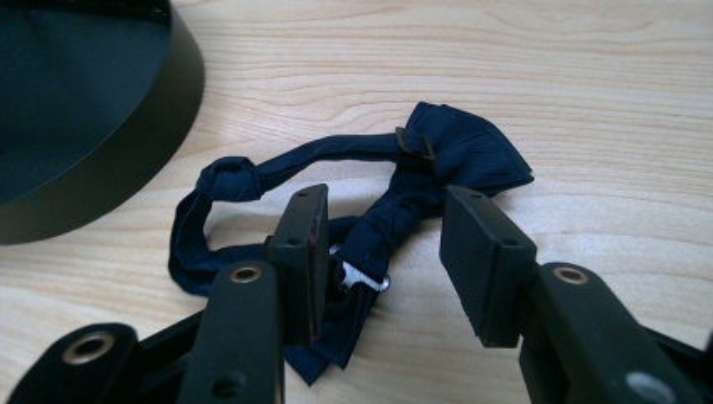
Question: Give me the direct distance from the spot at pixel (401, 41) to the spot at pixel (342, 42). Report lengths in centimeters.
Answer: 3.0cm

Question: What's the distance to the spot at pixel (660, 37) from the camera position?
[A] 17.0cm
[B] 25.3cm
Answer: A

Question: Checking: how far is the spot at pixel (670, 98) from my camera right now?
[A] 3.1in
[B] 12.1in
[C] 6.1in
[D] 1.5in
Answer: C

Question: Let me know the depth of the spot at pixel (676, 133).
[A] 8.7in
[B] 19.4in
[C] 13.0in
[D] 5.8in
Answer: D

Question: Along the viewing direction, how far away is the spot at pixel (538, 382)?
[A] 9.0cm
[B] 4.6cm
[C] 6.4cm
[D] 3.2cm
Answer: C

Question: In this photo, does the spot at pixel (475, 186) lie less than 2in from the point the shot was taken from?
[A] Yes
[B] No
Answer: B

